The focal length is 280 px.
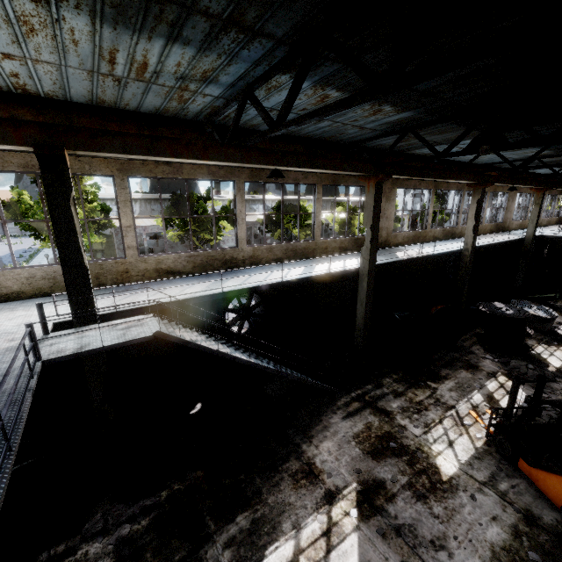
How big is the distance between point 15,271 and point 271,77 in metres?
8.63

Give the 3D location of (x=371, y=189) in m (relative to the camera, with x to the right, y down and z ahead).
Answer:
(3.52, -3.59, 11.00)

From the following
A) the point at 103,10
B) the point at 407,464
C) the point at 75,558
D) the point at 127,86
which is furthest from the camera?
the point at 407,464

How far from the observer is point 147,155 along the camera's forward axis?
6.46m

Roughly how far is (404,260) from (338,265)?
4.01m

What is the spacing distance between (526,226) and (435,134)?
25042mm

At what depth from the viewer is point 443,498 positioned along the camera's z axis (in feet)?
21.9

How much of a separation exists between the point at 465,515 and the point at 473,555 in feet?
2.67

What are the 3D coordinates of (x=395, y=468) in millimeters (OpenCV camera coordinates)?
(3025, 4949, 7418)

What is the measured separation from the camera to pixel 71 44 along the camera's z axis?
5.16 metres

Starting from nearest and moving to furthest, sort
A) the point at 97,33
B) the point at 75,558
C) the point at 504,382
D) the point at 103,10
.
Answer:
the point at 103,10
the point at 97,33
the point at 75,558
the point at 504,382

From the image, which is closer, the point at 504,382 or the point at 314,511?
the point at 314,511

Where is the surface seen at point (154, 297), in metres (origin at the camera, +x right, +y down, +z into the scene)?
(-3.79, 0.49, 8.40)

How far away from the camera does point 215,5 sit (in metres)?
4.25

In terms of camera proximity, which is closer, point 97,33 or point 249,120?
point 97,33

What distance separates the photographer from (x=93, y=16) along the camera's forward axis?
443 centimetres

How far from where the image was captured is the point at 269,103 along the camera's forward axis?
26.9 feet

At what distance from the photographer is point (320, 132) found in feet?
37.4

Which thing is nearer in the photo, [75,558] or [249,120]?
[75,558]

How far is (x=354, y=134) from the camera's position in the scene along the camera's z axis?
1191 centimetres

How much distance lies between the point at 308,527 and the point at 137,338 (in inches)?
216

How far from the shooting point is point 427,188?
1792 centimetres

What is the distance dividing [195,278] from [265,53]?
719 centimetres
